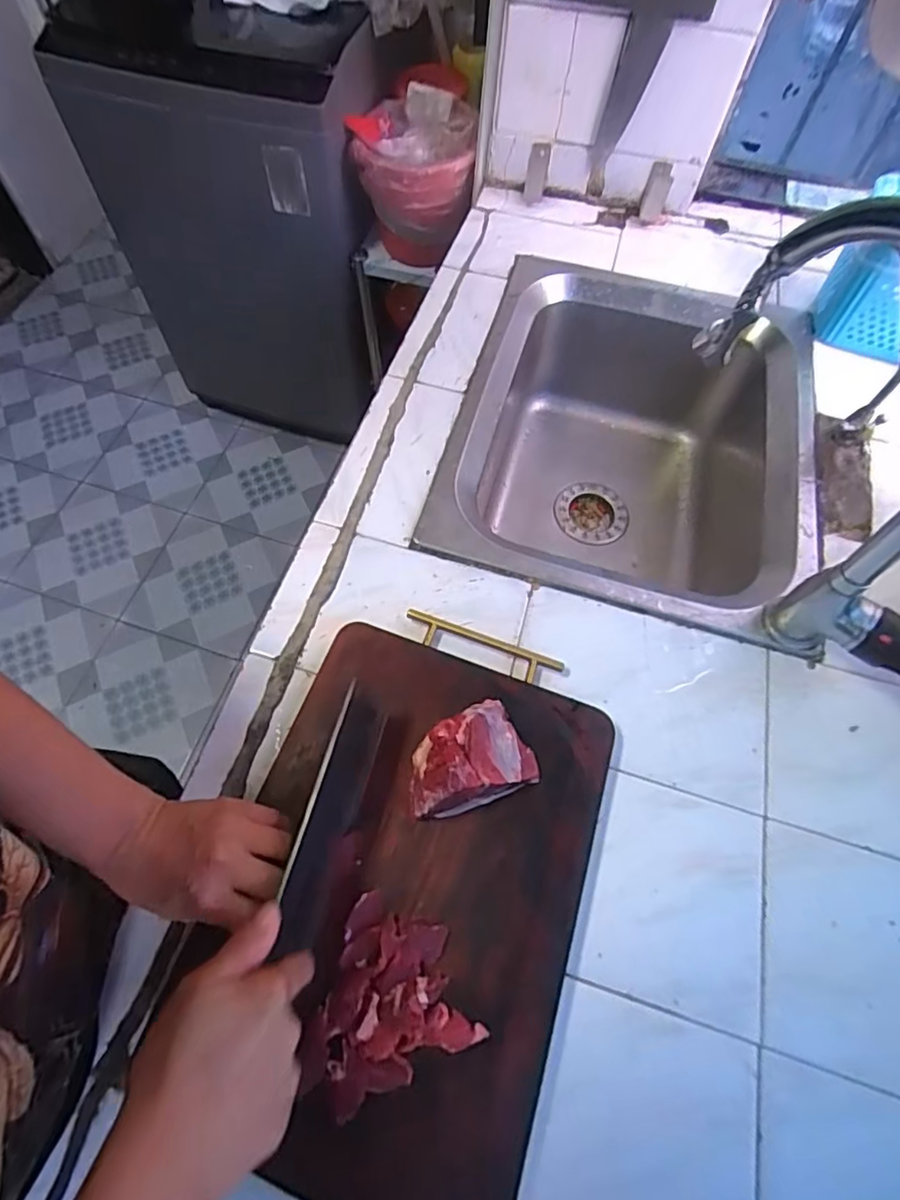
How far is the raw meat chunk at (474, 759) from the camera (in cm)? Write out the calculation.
Edge pixels: (410, 806), (533, 752)
Physical size ≈ 10.4 cm
Apparent size = √((533 − 410)² + (806 − 752)²) = 134 px
Focal length ≈ 590 px
Distance from the camera = focal length × physical size ÷ apparent size = 590 × 10.4 ÷ 134 = 45.8 cm
